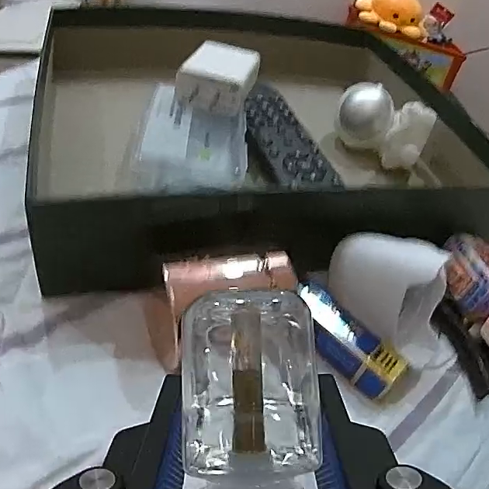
What gripper opening do I need for the white charger block at pixel (214, 82)?
A. 3.1 inches
B. 1.7 inches
=> B.
the dark box at pixel (98, 236) or the white charger block at pixel (214, 82) nearer to camera
A. the white charger block
B. the dark box
=> B.
how far the dark box at pixel (98, 236) from the white charger block at pixel (214, 82)
A. 4.9 inches
B. 2.4 inches
=> A.
